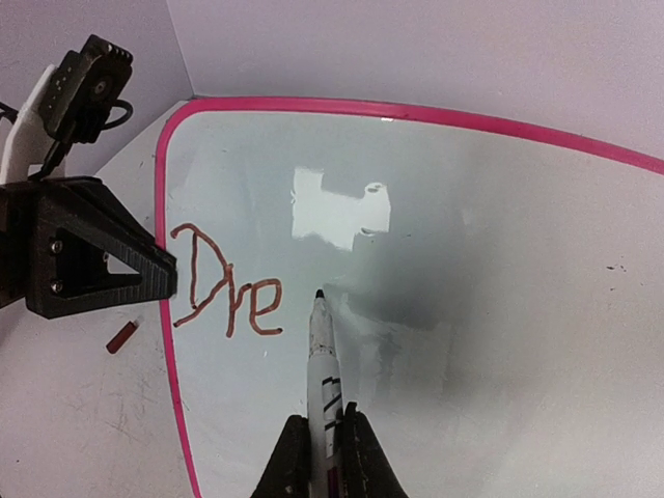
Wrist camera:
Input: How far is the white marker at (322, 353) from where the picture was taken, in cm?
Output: Around 10.9 cm.
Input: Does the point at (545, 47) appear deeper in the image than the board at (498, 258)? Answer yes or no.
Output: Yes
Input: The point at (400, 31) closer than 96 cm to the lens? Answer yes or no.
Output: Yes
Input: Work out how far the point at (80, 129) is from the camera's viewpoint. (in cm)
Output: I'd estimate 15.0 cm.
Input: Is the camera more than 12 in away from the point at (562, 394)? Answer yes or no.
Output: No
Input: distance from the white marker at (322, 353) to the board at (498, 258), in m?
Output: Roughly 0.075 m.
